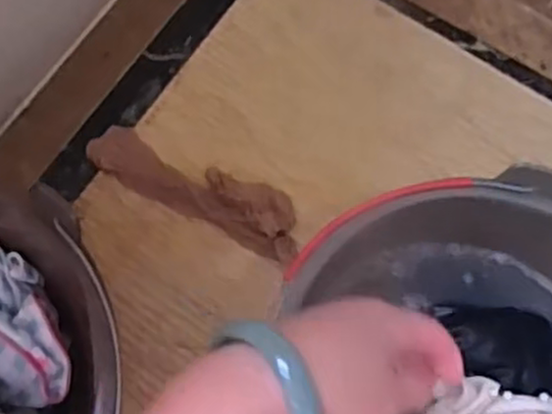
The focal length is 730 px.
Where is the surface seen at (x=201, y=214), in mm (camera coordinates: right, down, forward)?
(-64, 6, 609)

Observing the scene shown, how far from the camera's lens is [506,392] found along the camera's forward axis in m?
0.498

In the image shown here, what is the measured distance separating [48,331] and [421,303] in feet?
0.836

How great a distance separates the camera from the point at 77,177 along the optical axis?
0.612 metres

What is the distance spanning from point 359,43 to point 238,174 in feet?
0.549

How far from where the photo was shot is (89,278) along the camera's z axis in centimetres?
41.5

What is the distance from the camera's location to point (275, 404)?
11.17 inches

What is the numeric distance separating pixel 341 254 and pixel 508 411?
0.480 ft

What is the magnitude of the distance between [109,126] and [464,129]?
12.30 inches

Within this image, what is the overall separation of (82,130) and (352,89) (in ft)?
0.796

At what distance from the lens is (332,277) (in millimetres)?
512

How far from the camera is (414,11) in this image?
0.729 metres

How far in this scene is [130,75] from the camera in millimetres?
652

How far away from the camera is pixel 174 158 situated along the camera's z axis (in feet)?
2.024

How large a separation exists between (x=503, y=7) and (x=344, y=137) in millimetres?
213

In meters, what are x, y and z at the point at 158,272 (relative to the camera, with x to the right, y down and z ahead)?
(-0.098, 0.053, 0.591)

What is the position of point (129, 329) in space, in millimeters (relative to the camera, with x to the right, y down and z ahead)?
(-117, 97, 570)

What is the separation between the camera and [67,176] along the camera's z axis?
0.609 meters
